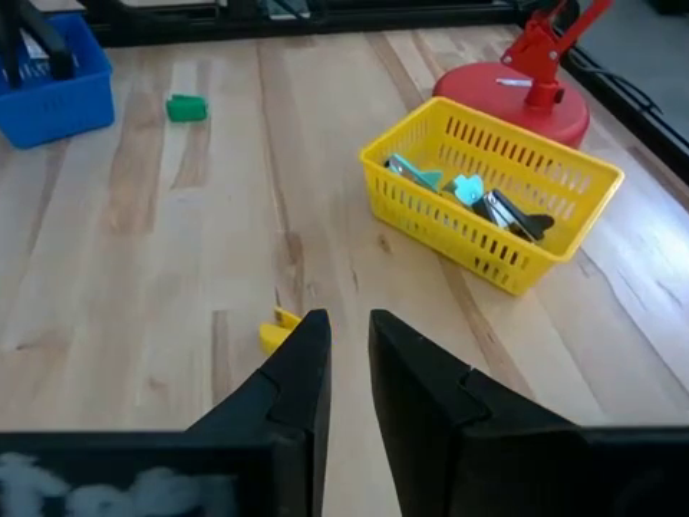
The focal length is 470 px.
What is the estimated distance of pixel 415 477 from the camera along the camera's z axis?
7.7cm

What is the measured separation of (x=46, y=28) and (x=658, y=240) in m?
0.516

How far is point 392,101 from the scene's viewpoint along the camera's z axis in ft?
1.598

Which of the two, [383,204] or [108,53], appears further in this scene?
[108,53]

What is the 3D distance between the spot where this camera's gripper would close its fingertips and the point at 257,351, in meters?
0.189

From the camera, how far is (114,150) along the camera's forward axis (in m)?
0.412

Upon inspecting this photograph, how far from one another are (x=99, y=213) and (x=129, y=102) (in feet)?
0.544

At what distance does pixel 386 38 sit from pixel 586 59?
0.753 feet

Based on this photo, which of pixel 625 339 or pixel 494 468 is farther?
pixel 625 339

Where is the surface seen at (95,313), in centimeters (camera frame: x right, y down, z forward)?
(-16.3, 3.6, 29.5)

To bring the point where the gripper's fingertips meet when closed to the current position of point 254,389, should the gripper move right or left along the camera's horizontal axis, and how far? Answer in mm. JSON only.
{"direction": "left", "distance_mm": 17}

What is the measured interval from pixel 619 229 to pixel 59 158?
473 millimetres

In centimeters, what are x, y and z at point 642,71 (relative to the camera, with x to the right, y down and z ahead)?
(158.9, -100.3, 258.3)

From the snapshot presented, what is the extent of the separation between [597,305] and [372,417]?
0.176 meters

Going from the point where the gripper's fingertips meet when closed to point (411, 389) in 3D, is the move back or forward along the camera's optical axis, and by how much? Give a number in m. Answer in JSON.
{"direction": "back", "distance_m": 0.033}

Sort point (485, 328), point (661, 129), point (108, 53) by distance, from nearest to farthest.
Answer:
point (485, 328) → point (661, 129) → point (108, 53)

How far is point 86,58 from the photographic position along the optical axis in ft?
1.422

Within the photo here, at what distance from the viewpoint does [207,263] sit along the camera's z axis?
1.082ft

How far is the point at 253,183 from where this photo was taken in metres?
0.391

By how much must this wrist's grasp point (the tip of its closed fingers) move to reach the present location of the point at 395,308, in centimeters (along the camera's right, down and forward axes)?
(3.0, 1.5, 20.4)

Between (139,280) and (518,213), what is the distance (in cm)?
26.7

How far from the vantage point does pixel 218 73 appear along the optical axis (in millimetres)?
510

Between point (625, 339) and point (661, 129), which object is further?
point (661, 129)

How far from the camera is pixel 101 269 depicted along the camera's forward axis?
1.050ft

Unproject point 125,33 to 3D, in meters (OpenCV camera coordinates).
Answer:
(-0.264, -0.271, 0.544)

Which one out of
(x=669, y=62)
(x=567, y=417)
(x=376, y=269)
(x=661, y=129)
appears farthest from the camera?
(x=669, y=62)

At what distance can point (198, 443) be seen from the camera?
0.114 ft
